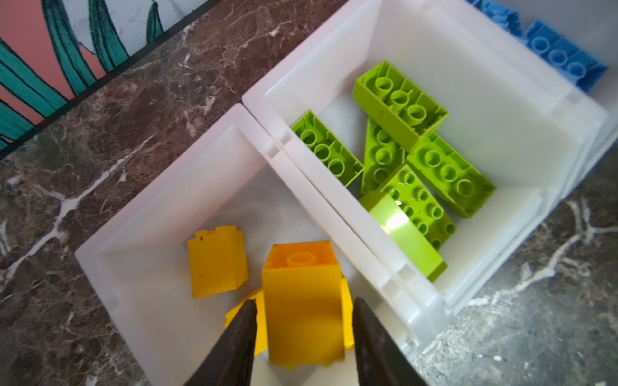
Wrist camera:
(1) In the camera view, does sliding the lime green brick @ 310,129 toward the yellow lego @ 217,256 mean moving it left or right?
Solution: Left.
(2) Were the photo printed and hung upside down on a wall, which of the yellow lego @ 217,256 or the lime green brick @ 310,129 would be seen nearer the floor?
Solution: The lime green brick.
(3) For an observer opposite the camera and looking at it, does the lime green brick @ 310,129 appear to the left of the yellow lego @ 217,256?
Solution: Yes.
